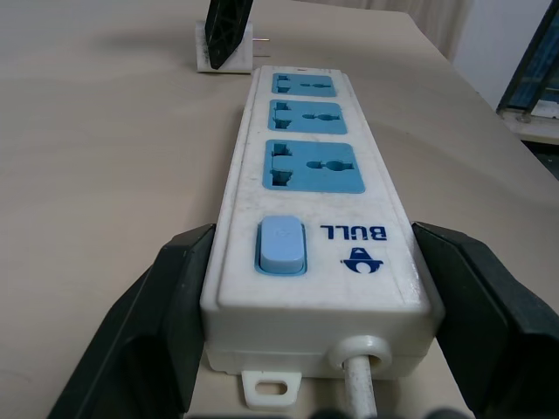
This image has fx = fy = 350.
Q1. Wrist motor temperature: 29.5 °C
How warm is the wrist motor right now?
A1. 29.5 °C

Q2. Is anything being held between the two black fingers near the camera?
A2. Yes, something is held between them.

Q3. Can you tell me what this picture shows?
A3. Black gripper fingers hold a white BULL power strip with blue sockets over a pale tabletop, while a white plug with metal prongs is visible near another black gripper part at the top.

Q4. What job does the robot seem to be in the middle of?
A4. Plugging something into a power strip

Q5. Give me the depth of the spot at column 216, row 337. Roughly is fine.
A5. approximately 82mm

